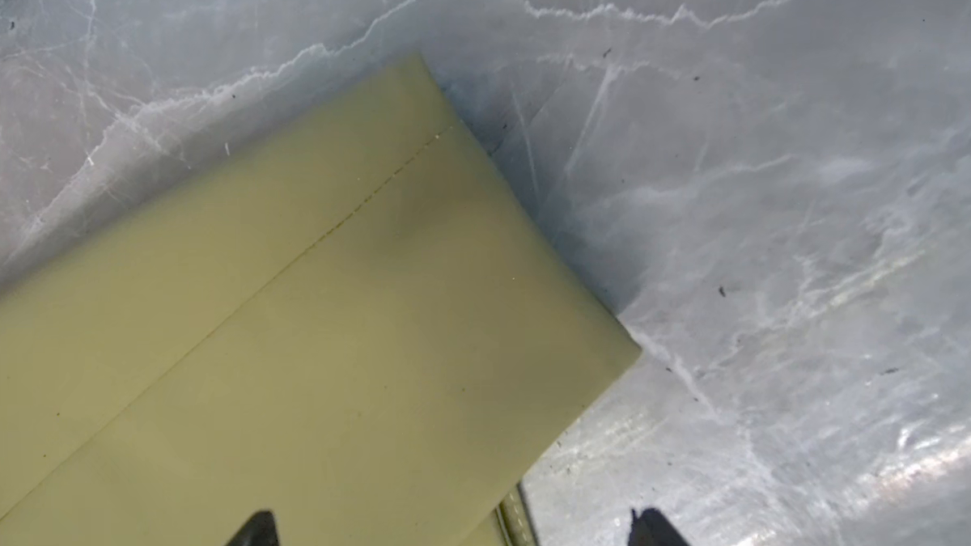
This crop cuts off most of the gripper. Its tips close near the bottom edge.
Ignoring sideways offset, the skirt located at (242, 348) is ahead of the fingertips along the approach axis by 90 mm.
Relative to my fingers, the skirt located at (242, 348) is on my left.
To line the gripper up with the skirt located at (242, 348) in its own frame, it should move 76 mm left and 31 mm down.
